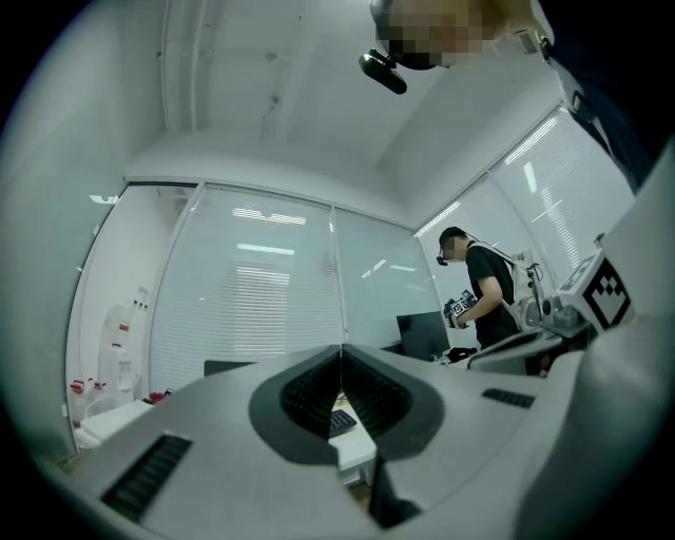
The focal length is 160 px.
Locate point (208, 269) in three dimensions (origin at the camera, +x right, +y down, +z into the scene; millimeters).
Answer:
(-824, -11, 837)

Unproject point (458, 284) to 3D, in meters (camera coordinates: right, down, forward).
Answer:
(1.243, 0.137, 1.438)

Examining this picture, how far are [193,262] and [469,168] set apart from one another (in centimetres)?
268.3

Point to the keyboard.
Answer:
(342, 419)

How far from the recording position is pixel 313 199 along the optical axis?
1418 mm

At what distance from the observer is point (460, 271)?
1.435 m

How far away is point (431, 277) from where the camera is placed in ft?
5.619

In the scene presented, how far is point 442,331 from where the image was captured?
1182 millimetres

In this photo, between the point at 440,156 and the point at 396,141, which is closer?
the point at 440,156

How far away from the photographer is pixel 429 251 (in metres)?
1.775

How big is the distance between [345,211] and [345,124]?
1399 mm

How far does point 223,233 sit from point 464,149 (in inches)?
103.45

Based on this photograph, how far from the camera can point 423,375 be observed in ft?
0.211

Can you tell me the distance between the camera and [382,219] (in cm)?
175.6

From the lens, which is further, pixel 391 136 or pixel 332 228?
pixel 391 136

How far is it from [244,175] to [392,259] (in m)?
1.655

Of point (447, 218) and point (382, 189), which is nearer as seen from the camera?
point (447, 218)

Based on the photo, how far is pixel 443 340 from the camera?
1.145 meters
